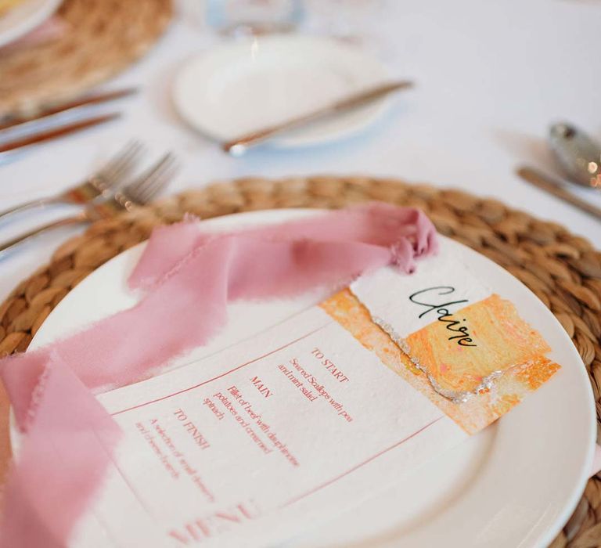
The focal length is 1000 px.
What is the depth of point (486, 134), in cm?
71.7
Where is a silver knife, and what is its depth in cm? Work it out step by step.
Position in the image: (312, 117)
Edges: (223, 148), (408, 81)
Size in pixels = √((408 - 223)² + (148 - 81)²) = 197 px
Physical size ≈ 13.8 cm
Depth = focal length · physical size / size in pixels = 1000 · 13.8 / 197 = 70.1 cm
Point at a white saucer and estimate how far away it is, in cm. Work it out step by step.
Position in the image: (276, 88)
Edges: (173, 93), (389, 79)
Size in pixels = √((389 - 173)² + (93 - 79)²) = 216 px
Physical size ≈ 16.3 cm
Depth = focal length · physical size / size in pixels = 1000 · 16.3 / 216 = 75.5 cm
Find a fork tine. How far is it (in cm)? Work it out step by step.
Position in the image: (151, 180)
Edges: (131, 199), (174, 158)
Size in pixels = √((174 - 131)² + (199 - 158)²) = 59 px
Physical size ≈ 3.9 cm
Depth = focal length · physical size / size in pixels = 1000 · 3.9 / 59 = 66.1 cm
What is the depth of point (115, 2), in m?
0.841
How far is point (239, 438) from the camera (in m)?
0.466
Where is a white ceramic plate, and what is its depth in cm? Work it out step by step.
Position in the image: (454, 484)
Edges: (82, 284), (579, 492)
Size in pixels = √((579 - 82)² + (492 - 284)²) = 539 px
Physical size ≈ 24.8 cm
Depth = focal length · physical size / size in pixels = 1000 · 24.8 / 539 = 46.0 cm
